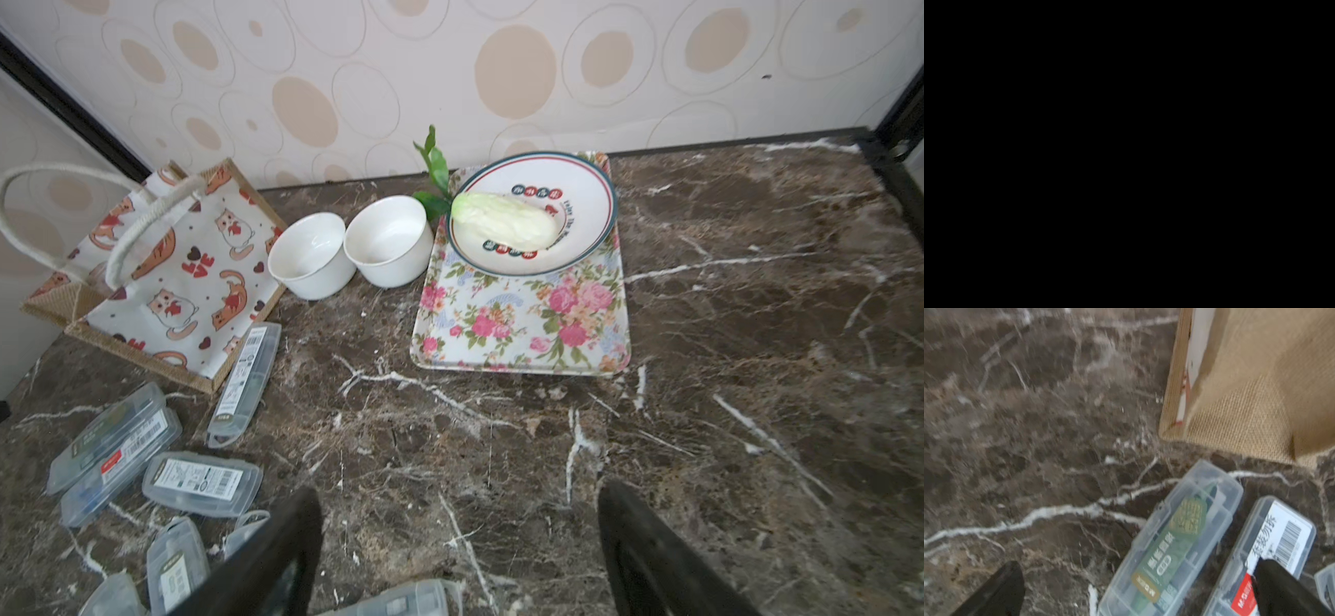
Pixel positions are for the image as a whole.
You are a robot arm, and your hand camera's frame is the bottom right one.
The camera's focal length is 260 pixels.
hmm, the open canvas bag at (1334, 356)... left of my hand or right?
Right
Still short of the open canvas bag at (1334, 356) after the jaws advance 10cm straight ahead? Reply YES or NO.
NO
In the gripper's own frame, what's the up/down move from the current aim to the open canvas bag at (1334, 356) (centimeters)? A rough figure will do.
Up by 6cm
